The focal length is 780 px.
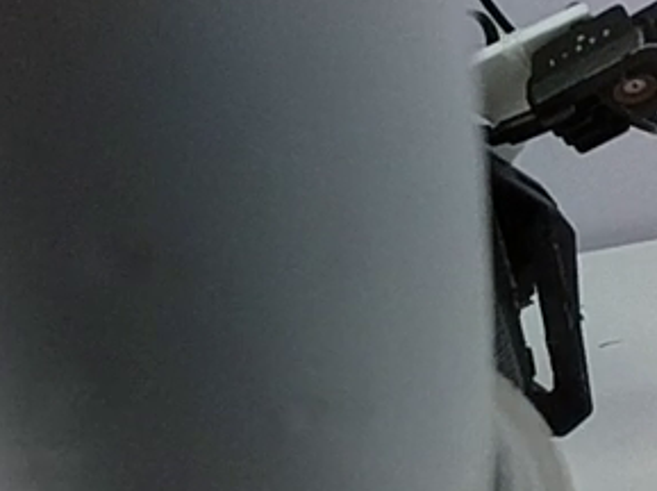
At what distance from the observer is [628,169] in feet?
2.820

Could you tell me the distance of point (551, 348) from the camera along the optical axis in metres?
0.244

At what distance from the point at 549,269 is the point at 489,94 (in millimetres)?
62

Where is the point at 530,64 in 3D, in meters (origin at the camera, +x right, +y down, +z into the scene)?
(0.065, -0.059, 0.244)

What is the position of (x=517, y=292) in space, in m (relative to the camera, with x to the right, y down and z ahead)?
(0.064, 0.016, 0.262)

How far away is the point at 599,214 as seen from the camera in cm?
89.1

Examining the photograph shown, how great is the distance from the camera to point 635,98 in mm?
232

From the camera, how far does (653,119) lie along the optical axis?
24.6cm

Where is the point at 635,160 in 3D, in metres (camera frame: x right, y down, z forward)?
(0.353, -0.098, 0.853)

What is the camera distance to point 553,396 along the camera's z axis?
0.775ft

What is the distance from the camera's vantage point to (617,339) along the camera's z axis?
2.393ft

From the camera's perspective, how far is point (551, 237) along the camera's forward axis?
259 mm

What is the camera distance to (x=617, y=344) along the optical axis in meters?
0.726
